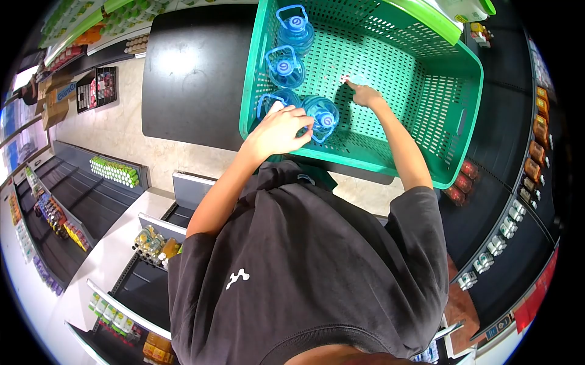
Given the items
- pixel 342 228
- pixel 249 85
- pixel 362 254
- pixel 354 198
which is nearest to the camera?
pixel 362 254

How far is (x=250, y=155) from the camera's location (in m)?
0.342

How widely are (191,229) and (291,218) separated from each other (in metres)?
0.218

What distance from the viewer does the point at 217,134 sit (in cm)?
68.7

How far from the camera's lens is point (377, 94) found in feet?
1.401

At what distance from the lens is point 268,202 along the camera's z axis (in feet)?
1.187

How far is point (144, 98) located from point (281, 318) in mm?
944

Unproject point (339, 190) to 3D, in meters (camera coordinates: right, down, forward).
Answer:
(0.519, 0.090, 1.631)

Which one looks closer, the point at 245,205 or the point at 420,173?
the point at 420,173

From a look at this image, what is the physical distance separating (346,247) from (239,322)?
18.3 centimetres

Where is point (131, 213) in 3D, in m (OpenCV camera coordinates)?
(-1.355, 0.297, 1.274)

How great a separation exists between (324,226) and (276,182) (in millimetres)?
220

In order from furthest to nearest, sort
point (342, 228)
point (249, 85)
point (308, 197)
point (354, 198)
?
point (354, 198), point (308, 197), point (249, 85), point (342, 228)

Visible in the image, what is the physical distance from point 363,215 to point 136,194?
206.1 cm

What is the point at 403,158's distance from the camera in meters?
0.331

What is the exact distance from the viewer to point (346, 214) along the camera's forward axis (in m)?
0.361

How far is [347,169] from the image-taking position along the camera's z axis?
716mm

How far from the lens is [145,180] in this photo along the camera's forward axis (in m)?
1.611

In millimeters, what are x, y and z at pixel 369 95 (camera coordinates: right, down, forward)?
(240, -232, 433)

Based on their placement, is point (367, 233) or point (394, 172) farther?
point (394, 172)

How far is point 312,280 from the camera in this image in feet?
0.659

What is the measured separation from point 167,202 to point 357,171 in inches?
66.07

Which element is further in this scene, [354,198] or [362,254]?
[354,198]
